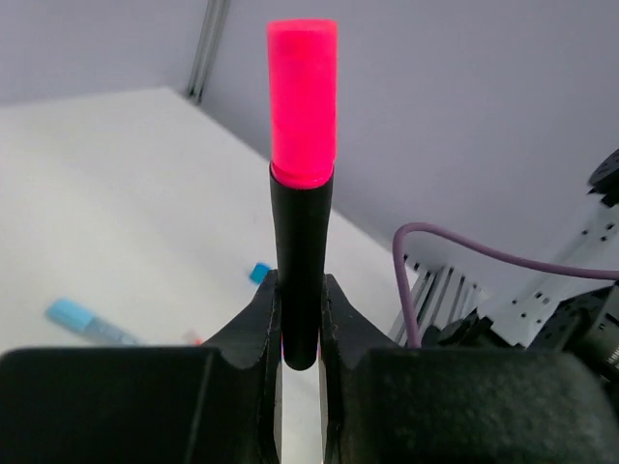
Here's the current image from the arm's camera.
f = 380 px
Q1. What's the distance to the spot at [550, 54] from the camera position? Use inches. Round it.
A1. Somewhere near 23 inches.

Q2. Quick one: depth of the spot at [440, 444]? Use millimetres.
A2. I'd say 33 millimetres.

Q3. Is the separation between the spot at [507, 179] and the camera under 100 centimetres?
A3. yes

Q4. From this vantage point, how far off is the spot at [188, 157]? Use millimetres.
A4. 711 millimetres.

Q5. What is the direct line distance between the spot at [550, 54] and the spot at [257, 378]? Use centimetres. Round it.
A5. Straight line: 73 centimetres.

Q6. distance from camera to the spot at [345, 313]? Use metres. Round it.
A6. 0.10 metres.

